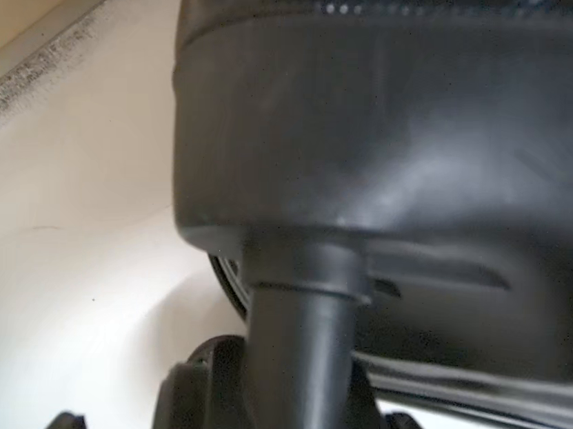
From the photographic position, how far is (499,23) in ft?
0.21

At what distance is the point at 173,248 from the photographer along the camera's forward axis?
0.27 meters

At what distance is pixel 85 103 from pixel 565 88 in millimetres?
289

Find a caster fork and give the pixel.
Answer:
(297, 335)

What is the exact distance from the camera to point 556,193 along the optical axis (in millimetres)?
65

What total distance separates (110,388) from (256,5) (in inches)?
9.56

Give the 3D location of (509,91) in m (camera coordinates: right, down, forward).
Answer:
(0.029, -0.016, 0.064)

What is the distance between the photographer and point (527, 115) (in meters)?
0.07

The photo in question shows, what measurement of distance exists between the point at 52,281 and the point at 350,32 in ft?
0.85

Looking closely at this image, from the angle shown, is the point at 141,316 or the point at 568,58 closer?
the point at 568,58

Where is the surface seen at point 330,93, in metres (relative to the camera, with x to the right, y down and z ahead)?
(0.006, -0.016, 0.063)

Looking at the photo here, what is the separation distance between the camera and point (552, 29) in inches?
2.55

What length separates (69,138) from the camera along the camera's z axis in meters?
0.28

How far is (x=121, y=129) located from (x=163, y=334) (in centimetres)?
12.3

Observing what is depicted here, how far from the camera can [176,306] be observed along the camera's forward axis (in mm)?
265

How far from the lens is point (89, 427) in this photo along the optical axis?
25.0 centimetres
